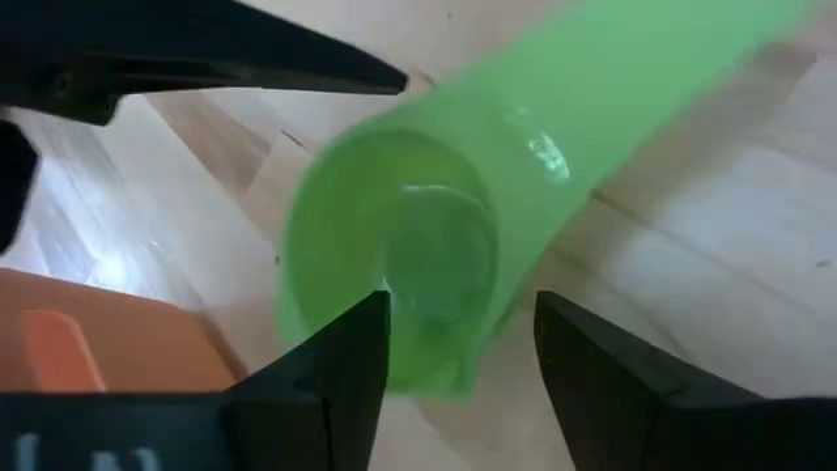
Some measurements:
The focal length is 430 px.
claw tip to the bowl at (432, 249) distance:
0.025 m
